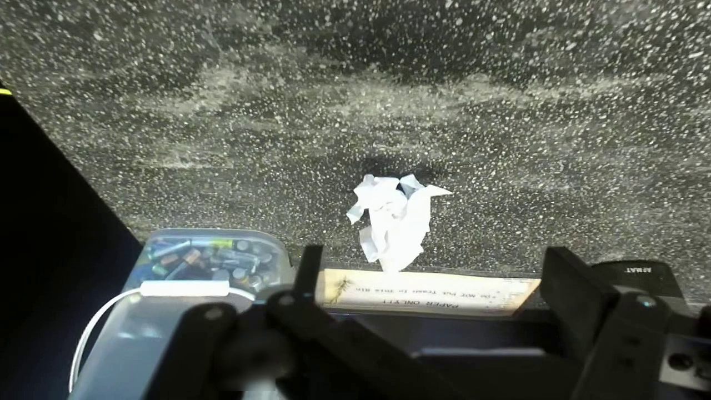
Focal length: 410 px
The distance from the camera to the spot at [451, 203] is 37.3 centimetres.
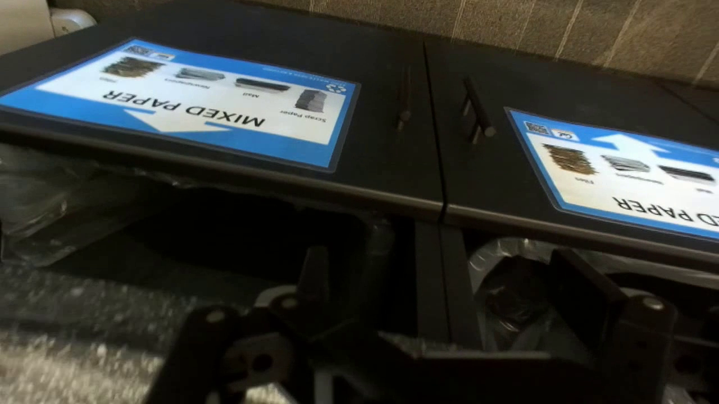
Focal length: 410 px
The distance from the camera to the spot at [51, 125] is 32.9 centimetres.
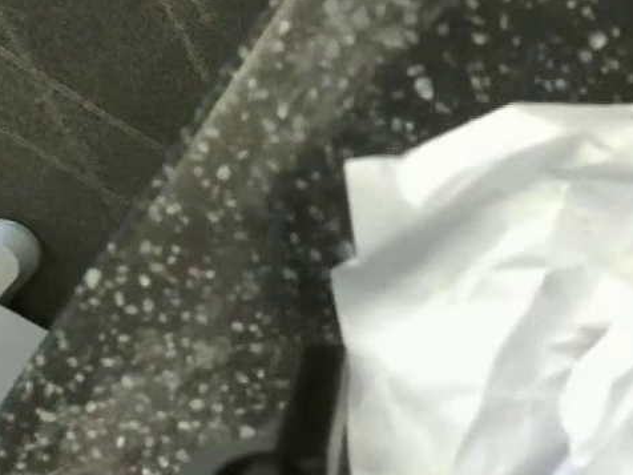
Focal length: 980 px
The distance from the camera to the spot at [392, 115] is 14.9 centimetres.
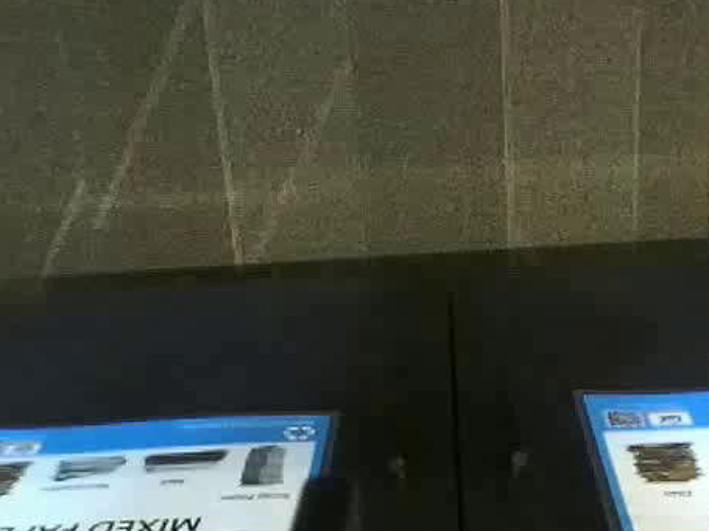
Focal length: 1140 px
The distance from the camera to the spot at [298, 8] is 119.7 centimetres.
